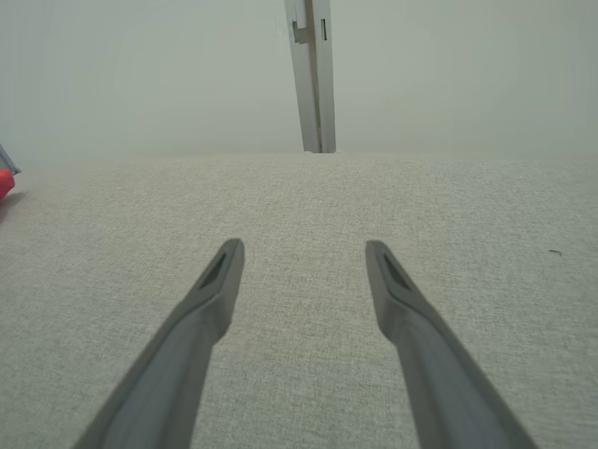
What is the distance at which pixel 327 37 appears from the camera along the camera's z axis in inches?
22.79

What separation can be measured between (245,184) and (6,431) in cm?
27.0

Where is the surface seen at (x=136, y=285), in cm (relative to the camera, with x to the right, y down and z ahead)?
(-12.8, 4.8, 23.8)

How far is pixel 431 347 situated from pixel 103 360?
0.682 feet

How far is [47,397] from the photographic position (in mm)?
179

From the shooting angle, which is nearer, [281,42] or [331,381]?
[331,381]

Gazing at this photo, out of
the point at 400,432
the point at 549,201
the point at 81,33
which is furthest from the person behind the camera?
the point at 81,33

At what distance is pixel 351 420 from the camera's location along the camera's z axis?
15.2cm

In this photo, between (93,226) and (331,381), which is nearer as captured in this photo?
(331,381)

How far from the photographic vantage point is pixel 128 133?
2.604 feet

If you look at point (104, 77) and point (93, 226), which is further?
point (104, 77)

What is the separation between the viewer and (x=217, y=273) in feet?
0.296

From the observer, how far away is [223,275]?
0.088 metres

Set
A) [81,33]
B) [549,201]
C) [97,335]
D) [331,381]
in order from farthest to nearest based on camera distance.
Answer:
1. [81,33]
2. [549,201]
3. [97,335]
4. [331,381]

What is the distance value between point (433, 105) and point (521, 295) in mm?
518

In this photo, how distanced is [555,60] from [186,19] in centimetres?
69.2

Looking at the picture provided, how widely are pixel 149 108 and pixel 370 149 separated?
543mm

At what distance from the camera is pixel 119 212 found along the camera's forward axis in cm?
33.0

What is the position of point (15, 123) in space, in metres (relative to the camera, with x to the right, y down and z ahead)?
(-0.820, -0.294, 0.843)

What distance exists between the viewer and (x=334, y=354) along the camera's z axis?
17.7 cm

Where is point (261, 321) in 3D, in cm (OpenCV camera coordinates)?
(-2.4, 6.3, 20.0)

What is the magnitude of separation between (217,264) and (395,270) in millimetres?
53

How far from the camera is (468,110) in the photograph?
1.973 ft
